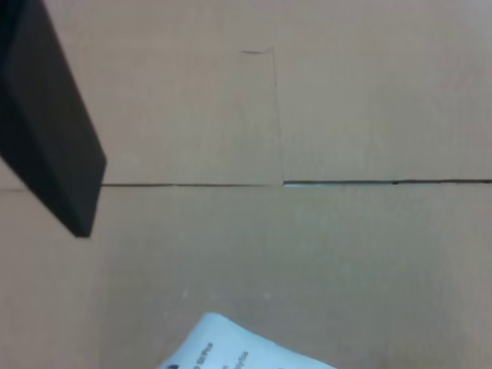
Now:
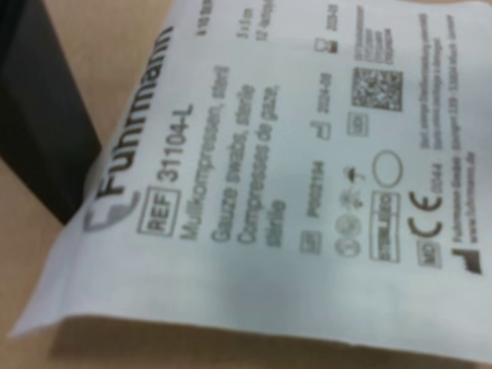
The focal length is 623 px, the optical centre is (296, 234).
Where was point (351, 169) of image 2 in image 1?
out of view
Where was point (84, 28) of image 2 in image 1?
[103, 327]
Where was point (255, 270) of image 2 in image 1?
out of view
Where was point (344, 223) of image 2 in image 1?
out of view
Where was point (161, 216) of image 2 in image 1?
out of view
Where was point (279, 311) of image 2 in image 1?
out of view
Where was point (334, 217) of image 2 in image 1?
out of view
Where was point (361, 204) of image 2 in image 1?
out of view
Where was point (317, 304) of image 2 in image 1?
out of view
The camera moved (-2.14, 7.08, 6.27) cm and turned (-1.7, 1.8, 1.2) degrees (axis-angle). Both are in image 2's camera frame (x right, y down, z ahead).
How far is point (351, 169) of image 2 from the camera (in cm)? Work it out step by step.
Same point in image 1: out of view, so can't triangulate
Depth ≈ 9.6 cm
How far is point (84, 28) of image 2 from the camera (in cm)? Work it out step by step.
Same point in image 1: (103, 327)
Lens distortion: small
Without the rotation = (103, 327) rotated by (1.7, -1.8, -1.2) degrees = (84, 313)
Disparity in y = 313 - 28 = 285 px
Pixels from centre = 313 - 234 = 79 px
Depth = (focal length · move down - pixels from centre · move ahead) / disparity = (623 · 7.08 - 79 · 6.27) / 285 = (4410.84 - 495.33) / 285 = 3915.51 / 285 = 13.7 cm
